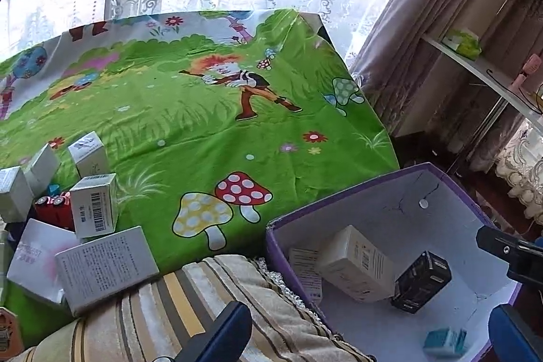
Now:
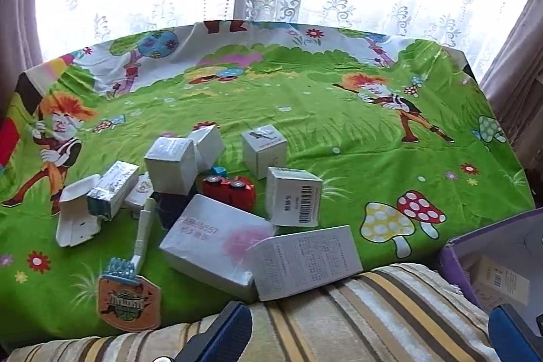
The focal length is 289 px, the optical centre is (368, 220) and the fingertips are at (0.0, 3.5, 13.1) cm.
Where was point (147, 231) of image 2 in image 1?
[4, 263]
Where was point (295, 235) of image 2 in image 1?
[81, 247]
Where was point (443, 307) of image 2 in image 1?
[220, 309]
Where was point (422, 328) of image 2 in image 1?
[186, 335]
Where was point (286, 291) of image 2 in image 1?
[74, 305]
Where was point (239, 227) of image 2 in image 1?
[54, 245]
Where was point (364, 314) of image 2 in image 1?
[137, 324]
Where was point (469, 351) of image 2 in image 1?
out of view
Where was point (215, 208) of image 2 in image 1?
[40, 230]
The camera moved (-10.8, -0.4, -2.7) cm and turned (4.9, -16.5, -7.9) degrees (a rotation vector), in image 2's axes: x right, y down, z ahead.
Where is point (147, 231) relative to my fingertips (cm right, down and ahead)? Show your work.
In image 1: (4, 263)
Lens distortion: too large to triangulate
Depth by eye ~ 21.5 cm
Right of the camera ~ -21.0 cm
Down from the camera ~ 1.1 cm
From the fingertips = (right, down, depth) - fingertips = (-21.0, 1.1, 21.5) - (0.0, 3.5, 13.1) = (-21.0, -2.4, 8.4) cm
Between the fingers? no
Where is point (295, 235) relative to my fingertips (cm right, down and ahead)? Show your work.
In image 1: (81, 247)
Lens distortion: too large to triangulate
Depth by eye ~ 20.3 cm
Right of the camera ~ -5.3 cm
Down from the camera ~ 1.1 cm
From the fingertips = (right, down, depth) - fingertips = (-5.3, 1.1, 20.3) - (0.0, 3.5, 13.1) = (-5.3, -2.4, 7.2) cm
Between the fingers? no
